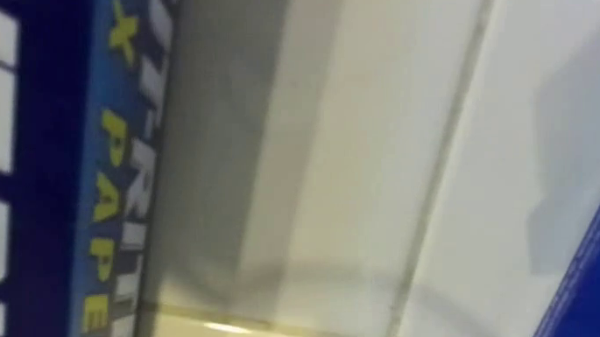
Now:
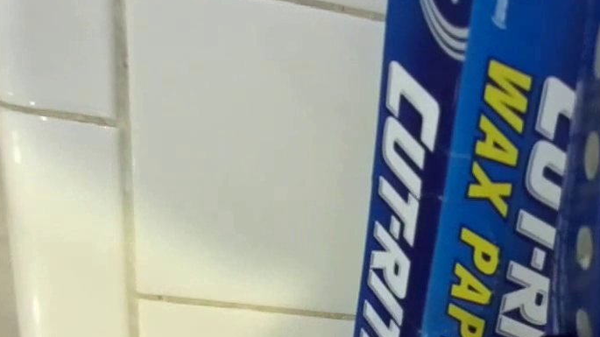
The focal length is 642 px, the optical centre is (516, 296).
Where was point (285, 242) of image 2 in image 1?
out of view
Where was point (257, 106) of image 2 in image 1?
out of view
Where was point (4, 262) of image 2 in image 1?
out of view
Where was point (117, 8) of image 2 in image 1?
out of view
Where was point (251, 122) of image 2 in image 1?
out of view
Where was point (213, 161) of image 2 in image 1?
out of view
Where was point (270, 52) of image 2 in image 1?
out of view
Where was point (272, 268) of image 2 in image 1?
out of view
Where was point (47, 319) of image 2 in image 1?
out of view
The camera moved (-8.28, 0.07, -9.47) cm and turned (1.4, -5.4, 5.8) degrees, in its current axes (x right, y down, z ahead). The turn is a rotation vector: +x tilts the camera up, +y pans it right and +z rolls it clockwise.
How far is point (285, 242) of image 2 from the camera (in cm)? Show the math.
In image 1: out of view, so can't triangulate
Depth ≈ 24.0 cm
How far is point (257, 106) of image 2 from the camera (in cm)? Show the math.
In image 1: out of view, so can't triangulate
Depth ≈ 21.9 cm
